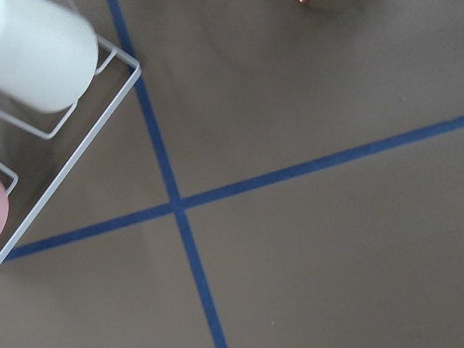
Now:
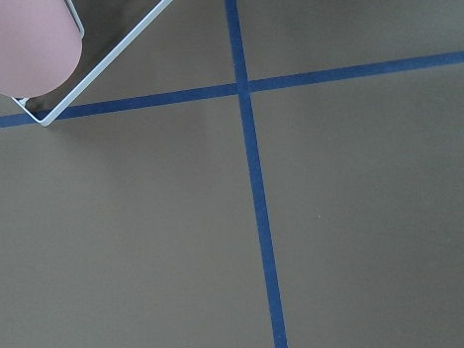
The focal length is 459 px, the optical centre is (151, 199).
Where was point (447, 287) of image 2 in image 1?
out of view
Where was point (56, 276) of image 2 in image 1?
out of view
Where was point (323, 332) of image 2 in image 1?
out of view
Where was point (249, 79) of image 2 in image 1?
[182, 197]
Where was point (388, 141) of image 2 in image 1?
[327, 239]
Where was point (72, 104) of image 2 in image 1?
[17, 245]
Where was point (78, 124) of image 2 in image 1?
[25, 262]
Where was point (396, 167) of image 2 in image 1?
[339, 264]
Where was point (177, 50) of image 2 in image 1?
[110, 178]
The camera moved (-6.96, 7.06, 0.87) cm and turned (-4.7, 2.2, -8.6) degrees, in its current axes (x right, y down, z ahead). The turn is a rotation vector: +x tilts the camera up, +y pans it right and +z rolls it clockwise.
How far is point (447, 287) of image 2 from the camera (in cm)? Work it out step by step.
Match in image 1: out of view, so can't triangulate
Estimated depth ≈ 37.1 cm
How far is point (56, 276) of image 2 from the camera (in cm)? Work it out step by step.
Match in image 1: out of view, so can't triangulate
Estimated depth ≈ 39.1 cm
